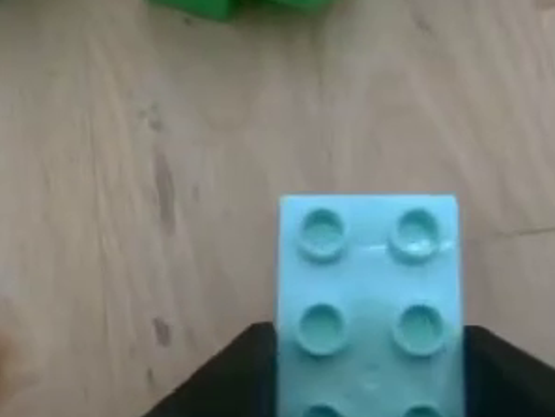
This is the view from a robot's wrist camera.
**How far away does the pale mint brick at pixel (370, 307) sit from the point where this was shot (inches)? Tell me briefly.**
3.8 inches from the camera.

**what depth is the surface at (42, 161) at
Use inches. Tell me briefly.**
Close to 4.2 inches.

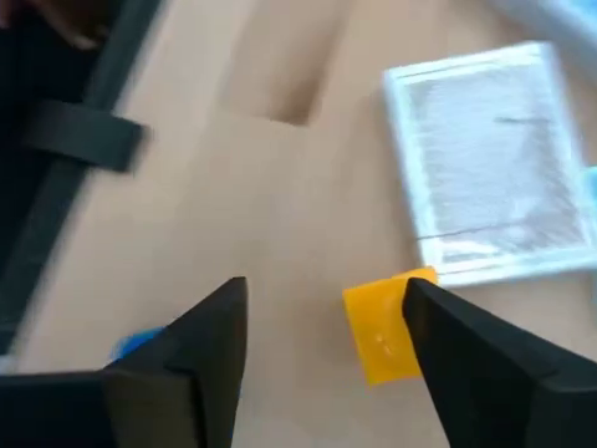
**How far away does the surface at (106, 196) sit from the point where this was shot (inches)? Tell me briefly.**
5.6 inches from the camera.

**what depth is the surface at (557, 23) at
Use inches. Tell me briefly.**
Close to 5.4 inches.

